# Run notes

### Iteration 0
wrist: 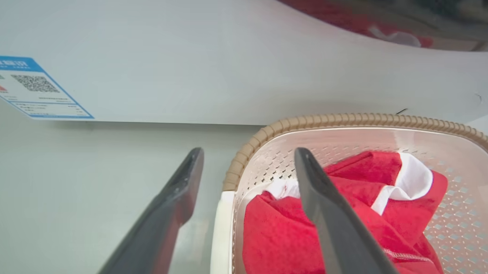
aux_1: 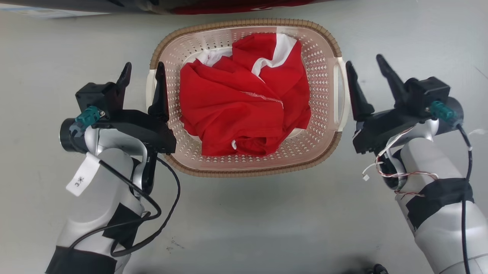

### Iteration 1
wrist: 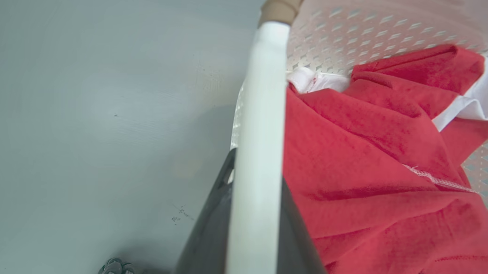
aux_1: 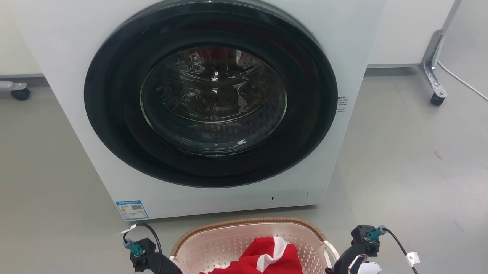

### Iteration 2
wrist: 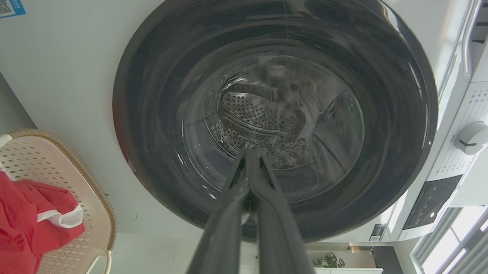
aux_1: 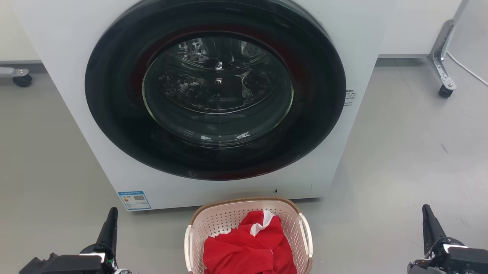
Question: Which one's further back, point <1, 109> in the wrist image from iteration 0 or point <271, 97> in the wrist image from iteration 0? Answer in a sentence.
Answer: In terms of distance to the camera, between point <1, 109> in the wrist image from iteration 0 and point <271, 97> in the wrist image from iteration 0 the larger belongs to point <1, 109> in the wrist image from iteration 0.

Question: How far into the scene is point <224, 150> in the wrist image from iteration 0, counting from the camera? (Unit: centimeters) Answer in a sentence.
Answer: The estimated depth of point <224, 150> in the wrist image from iteration 0 from the camera is 32.6 cm.

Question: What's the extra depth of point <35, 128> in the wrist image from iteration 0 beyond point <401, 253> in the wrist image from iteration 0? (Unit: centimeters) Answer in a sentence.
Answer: The depth offset of point <35, 128> in the wrist image from iteration 0 relative to point <401, 253> in the wrist image from iteration 0 is 9.7 cm.

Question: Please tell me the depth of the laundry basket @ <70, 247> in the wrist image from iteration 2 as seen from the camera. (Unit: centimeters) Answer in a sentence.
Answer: The laundry basket @ <70, 247> in the wrist image from iteration 2 is at a depth of 44.6 cm.

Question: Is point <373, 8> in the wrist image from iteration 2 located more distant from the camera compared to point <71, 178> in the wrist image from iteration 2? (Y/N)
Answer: N.

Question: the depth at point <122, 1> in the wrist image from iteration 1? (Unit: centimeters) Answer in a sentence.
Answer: From where the picture was taken, point <122, 1> in the wrist image from iteration 1 is about 36.3 cm away.

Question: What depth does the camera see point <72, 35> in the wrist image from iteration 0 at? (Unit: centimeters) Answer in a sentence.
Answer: The range from the camera to point <72, 35> in the wrist image from iteration 0 is 16.4 cm.

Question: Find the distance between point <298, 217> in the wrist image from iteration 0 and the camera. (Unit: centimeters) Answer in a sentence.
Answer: Along the camera's viewing axis, point <298, 217> in the wrist image from iteration 0 is 22.5 cm out.

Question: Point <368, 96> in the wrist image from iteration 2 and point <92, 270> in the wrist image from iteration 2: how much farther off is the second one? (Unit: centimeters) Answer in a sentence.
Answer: The depth offset of point <92, 270> in the wrist image from iteration 2 relative to point <368, 96> in the wrist image from iteration 2 is 11.5 cm.

